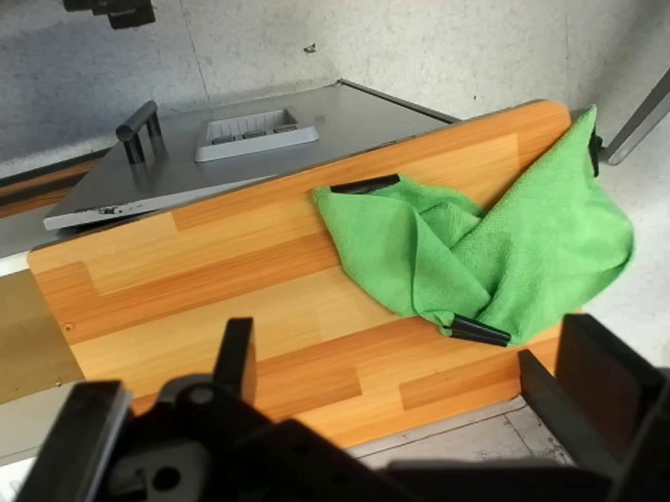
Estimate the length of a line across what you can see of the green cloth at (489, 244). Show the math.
Actual span ≈ 22.1 cm
Opposite edges: (358, 283), (617, 208)
Apparent span = sqrt((617 - 358)^2 + (283 - 208)^2) = 270 px
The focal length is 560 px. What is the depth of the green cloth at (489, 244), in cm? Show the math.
Depth = focal length * actual span / apparent span = 560 * 22.1 / 270 = 45.8 cm
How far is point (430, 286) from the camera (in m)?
0.436
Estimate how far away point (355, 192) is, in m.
0.405
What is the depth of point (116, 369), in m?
0.445
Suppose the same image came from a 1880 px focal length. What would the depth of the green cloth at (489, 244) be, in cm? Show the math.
Depth = focal length * actual span / apparent span = 1880 * 22.1 / 270 = 153.9 cm
